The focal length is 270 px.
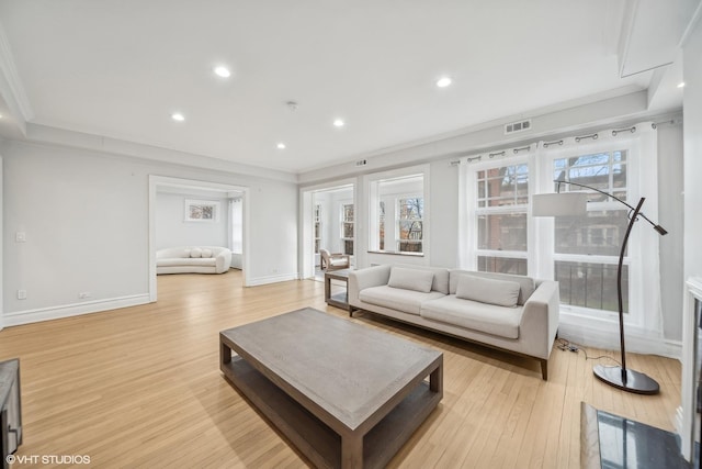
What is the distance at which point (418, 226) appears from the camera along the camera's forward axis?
20.5 ft

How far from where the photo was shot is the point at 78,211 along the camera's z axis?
4059 millimetres

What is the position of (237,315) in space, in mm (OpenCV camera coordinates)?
(-1692, 1210, 4055)

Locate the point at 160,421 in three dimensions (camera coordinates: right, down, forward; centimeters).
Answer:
(-129, 126, 185)

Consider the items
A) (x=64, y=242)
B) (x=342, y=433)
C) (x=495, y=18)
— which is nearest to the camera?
(x=342, y=433)

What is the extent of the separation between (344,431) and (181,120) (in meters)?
3.93

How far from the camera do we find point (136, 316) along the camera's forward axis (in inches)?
158

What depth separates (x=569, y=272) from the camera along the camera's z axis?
3295 mm

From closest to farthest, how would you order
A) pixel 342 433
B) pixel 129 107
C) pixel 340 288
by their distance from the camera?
pixel 342 433 < pixel 129 107 < pixel 340 288

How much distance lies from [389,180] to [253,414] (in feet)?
13.7

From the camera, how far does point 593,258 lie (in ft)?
10.3

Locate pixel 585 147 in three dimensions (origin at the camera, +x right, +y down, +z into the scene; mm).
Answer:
(2711, -1003, 3150)

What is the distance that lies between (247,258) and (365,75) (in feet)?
15.8

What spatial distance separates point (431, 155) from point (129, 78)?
373 centimetres

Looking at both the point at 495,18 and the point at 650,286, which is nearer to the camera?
the point at 495,18

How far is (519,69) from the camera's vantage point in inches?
94.4

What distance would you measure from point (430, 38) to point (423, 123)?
167 cm

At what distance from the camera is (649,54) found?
6.36 feet

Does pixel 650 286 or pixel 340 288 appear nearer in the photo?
pixel 650 286

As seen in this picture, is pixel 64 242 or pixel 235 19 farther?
pixel 64 242

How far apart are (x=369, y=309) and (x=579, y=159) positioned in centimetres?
317

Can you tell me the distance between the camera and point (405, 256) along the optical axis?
4.81 m

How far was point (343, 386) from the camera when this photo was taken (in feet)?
5.37
